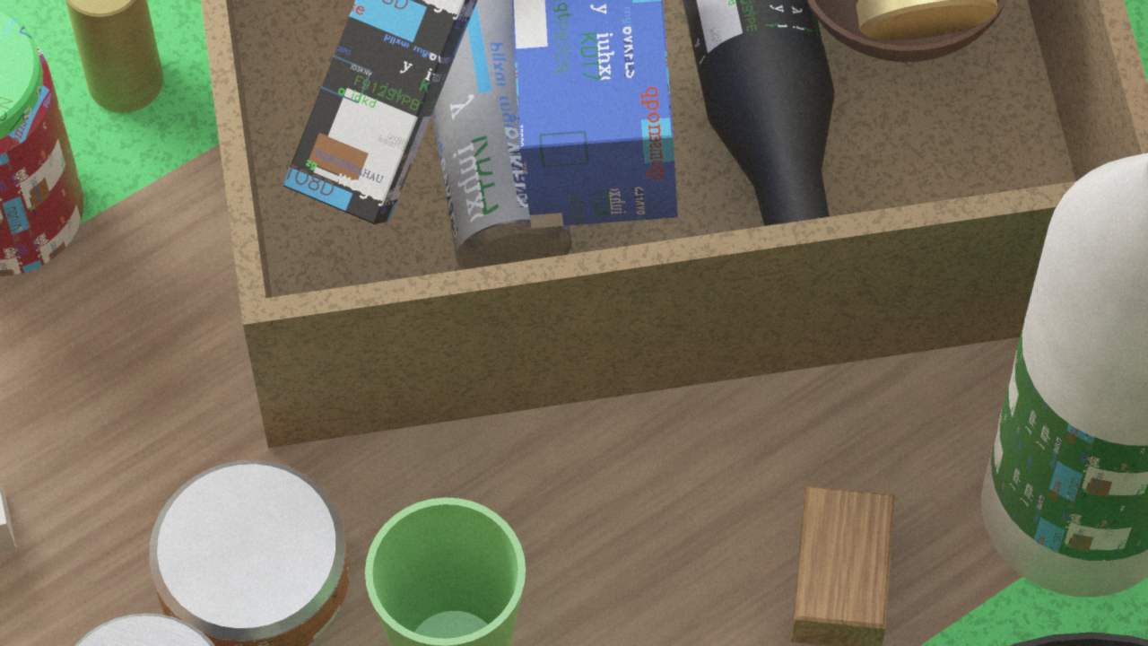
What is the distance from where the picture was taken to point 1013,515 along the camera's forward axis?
4.589ft

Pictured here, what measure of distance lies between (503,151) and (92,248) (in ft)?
0.658

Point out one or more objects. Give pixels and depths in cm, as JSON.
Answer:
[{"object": "bottle", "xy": [768, 97], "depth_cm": 148.0}, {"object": "block", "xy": [843, 568], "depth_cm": 140.5}]

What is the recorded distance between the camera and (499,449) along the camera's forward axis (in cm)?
146.3

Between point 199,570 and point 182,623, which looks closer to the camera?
point 182,623

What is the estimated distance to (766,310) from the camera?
56.07 inches

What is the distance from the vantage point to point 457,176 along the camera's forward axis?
147.5 cm

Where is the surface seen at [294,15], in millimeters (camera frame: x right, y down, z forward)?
(-134, -148, 1567)

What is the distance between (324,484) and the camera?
1.456m

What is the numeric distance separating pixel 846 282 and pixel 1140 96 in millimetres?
150

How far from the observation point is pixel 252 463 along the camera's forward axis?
1.423 meters

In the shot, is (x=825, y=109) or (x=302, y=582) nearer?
(x=302, y=582)

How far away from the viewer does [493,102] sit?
4.862 feet

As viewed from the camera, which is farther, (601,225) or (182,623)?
(601,225)

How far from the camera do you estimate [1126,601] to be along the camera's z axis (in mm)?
1428

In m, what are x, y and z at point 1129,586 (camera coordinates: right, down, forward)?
(0.244, 0.115, 1.429)

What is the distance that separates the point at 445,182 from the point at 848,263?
0.202 m

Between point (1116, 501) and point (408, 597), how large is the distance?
30.2 centimetres
